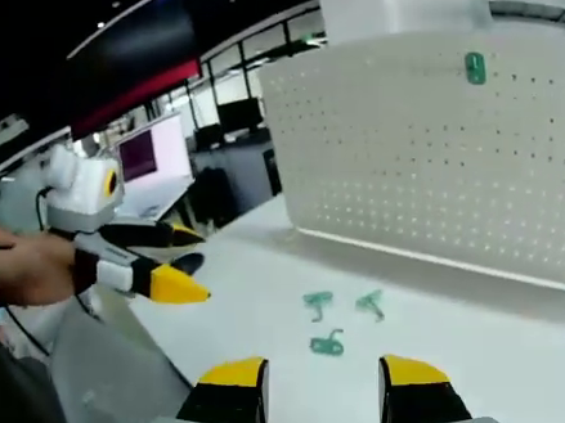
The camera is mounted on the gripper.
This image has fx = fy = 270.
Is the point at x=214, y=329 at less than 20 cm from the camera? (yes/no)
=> No
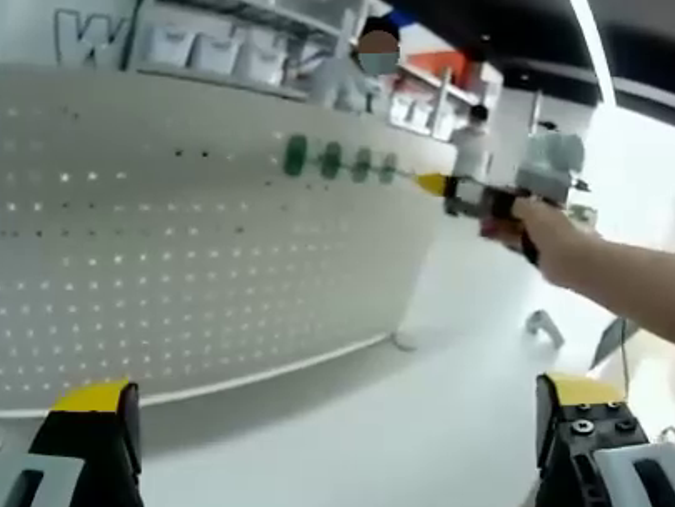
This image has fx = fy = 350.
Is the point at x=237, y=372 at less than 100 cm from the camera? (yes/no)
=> Yes
